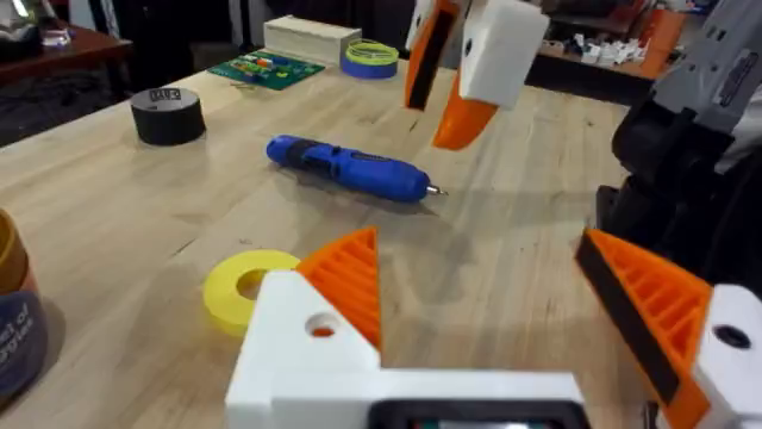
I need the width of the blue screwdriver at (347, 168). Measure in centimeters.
4.6

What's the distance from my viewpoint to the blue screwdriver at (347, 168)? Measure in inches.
19.7

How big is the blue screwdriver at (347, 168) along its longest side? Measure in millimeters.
219

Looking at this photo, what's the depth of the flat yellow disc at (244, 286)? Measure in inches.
14.7

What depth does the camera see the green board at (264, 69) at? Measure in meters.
0.826

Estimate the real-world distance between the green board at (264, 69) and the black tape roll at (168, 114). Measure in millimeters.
319

